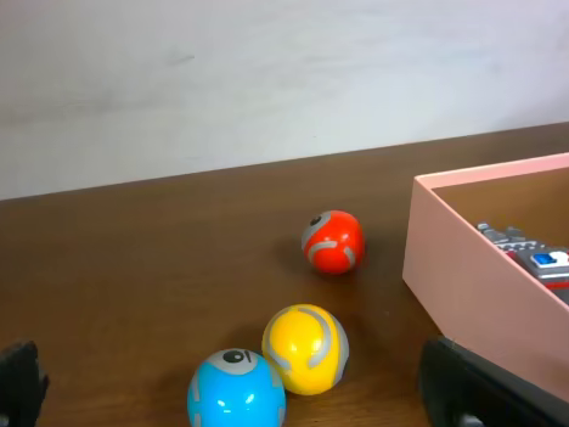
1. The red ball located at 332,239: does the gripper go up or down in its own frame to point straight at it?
down
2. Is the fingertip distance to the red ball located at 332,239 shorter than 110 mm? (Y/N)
N
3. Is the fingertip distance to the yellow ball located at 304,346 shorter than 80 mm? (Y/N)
N
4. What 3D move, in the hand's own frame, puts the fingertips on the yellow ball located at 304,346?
right 44 mm, down 108 mm, forward 117 mm
